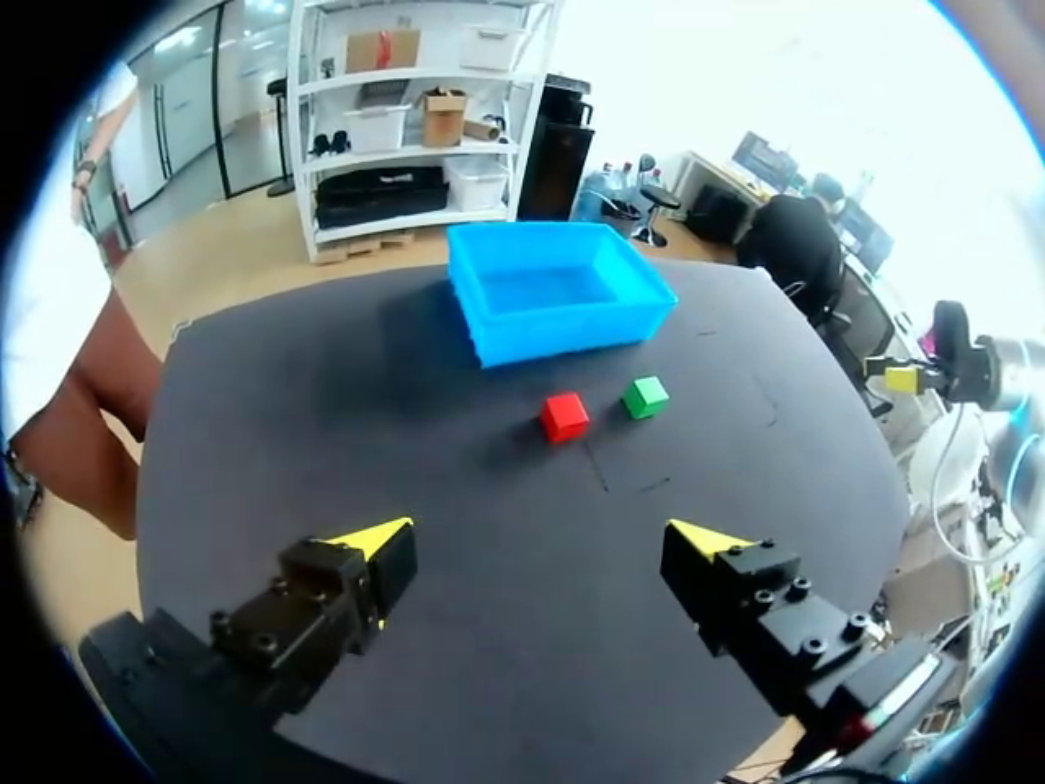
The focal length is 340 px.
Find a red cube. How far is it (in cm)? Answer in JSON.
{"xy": [564, 417], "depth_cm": 29.0}
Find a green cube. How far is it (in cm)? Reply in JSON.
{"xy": [644, 399], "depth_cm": 31.9}
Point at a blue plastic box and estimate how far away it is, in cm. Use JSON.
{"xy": [546, 289], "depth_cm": 41.8}
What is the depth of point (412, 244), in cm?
158.9
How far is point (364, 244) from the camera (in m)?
1.47
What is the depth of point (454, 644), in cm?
19.4
